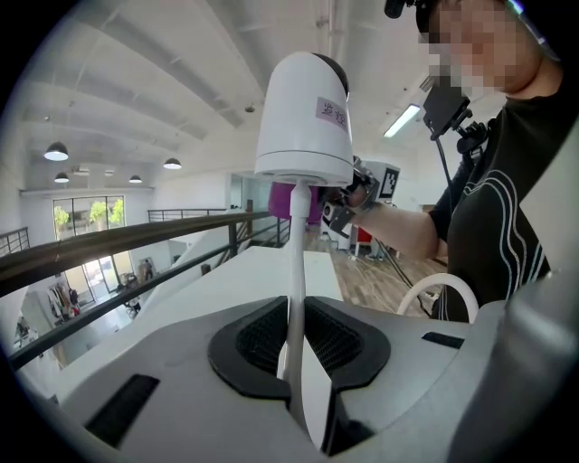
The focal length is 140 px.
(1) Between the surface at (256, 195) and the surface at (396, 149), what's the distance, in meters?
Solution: 6.30 metres.
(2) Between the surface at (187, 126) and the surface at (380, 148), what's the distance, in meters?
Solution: 6.74 metres.
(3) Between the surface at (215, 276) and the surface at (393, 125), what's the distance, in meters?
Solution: 4.07 metres.
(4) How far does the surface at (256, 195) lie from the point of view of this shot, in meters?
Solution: 6.81 metres.
